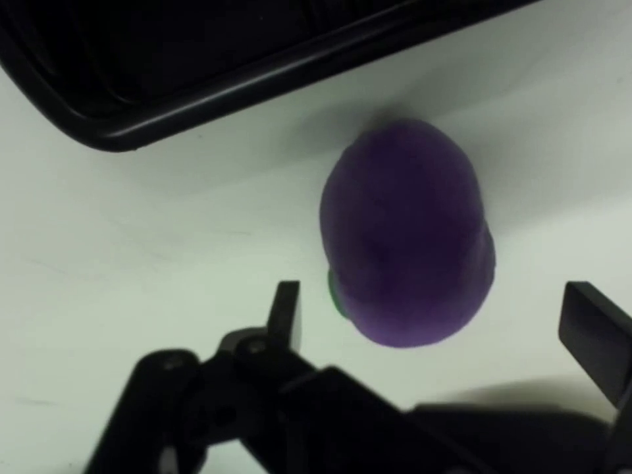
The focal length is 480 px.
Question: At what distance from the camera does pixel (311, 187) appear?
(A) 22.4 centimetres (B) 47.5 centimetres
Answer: A

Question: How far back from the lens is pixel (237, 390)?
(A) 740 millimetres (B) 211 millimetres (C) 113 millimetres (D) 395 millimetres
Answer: C

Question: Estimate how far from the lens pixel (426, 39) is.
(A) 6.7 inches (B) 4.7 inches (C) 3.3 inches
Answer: A

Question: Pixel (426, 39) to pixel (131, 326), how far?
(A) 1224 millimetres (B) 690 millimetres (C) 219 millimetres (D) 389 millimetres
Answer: C

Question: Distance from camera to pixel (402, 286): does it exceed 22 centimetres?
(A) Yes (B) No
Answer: B

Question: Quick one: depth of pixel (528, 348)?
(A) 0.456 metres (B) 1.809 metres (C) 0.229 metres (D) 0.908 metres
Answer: C

